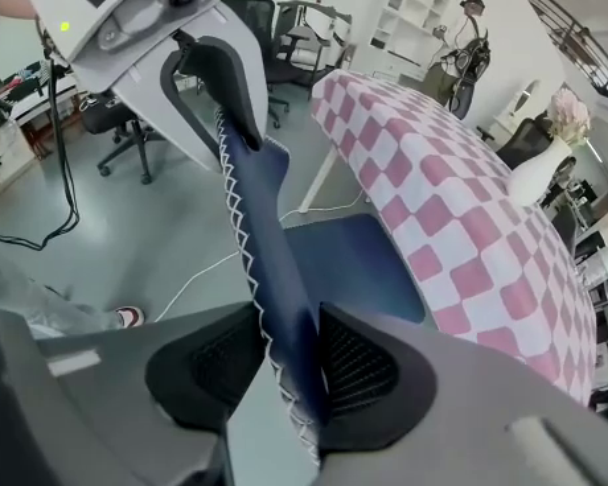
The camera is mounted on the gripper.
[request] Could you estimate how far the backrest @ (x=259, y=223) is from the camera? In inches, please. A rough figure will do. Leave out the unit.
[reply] 4
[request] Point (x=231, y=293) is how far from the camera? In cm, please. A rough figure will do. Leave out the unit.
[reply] 84
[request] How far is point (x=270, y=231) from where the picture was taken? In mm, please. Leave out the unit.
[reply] 114
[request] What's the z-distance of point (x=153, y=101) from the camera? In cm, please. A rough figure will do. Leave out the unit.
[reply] 8
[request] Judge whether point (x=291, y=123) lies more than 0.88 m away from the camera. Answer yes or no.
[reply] yes
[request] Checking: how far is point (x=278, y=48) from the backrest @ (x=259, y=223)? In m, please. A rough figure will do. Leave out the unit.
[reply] 2.42
